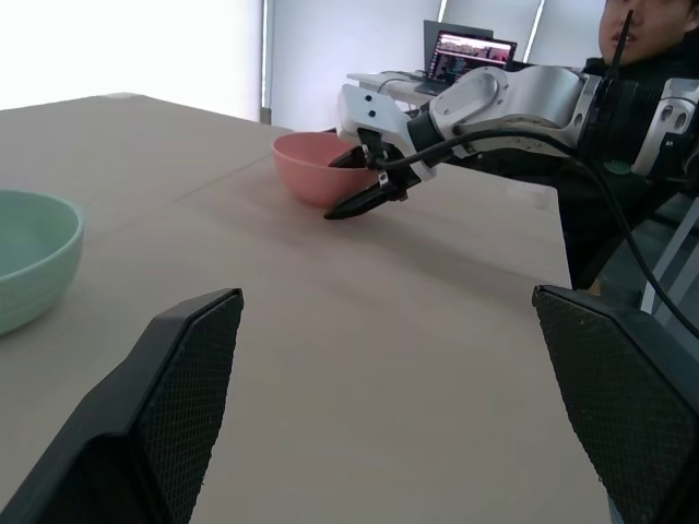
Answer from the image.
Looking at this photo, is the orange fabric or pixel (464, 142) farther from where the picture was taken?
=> This photo doesn't show any orange fabric.
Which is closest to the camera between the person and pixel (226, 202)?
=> Pixel (226, 202).
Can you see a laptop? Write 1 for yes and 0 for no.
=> 1
